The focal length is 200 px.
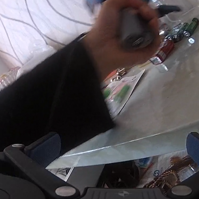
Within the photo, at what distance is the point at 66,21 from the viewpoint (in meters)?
0.611

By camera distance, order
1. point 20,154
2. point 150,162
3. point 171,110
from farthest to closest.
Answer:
point 150,162
point 171,110
point 20,154

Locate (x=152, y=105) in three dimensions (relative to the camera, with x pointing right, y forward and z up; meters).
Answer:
(0.058, 0.214, -0.007)

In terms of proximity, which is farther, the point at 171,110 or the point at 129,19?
the point at 129,19

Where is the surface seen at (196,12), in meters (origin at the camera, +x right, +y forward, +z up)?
(0.196, 0.347, 0.180)

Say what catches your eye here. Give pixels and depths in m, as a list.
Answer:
- open drawer [178,169]: 0.262 m

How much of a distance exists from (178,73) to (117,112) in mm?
103

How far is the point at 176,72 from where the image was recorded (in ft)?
0.749

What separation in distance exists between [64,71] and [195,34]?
0.203 metres

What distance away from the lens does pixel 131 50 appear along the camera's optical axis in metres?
0.222

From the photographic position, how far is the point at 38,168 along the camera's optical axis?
76 mm

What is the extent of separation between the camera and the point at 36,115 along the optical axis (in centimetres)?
22.8

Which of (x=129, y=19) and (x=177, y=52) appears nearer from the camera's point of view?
(x=129, y=19)

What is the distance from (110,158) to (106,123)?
45 mm

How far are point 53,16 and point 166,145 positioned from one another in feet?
1.968

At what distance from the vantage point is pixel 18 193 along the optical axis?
57mm

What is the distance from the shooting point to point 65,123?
23.3cm

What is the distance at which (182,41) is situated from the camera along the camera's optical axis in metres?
0.292
